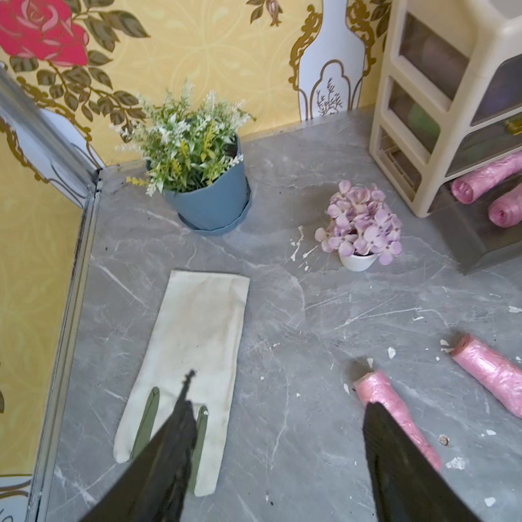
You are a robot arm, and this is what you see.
Tell the distance of the fingers tips to the blue pot at [209, 209]. No need to be exact. Don't use digits.
Answer: thirty-five centimetres
Would lining up on the white pot at [357, 263] mean heading right?
Answer: yes
How far must the end effector move forward until its tips are level with the white pot at [357, 263]? No need to be exact. Don't use digits.
Answer: twenty-nine centimetres
